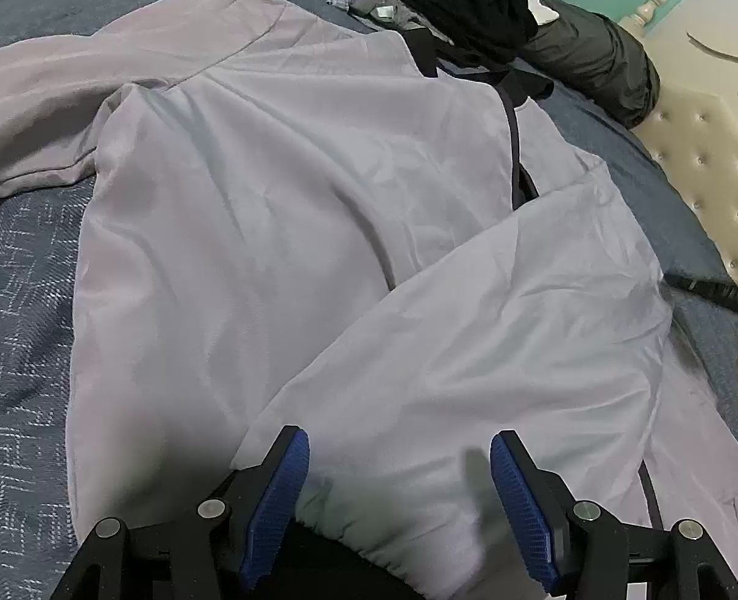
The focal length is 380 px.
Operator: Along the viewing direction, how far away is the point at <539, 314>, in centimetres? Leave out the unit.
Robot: 17.2
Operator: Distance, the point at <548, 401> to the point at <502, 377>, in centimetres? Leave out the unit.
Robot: 2.8
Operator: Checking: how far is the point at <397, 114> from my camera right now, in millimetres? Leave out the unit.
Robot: 197
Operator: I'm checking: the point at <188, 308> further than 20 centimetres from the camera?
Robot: No.
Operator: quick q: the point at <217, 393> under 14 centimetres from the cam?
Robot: Yes.
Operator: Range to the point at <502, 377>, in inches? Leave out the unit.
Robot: 5.5
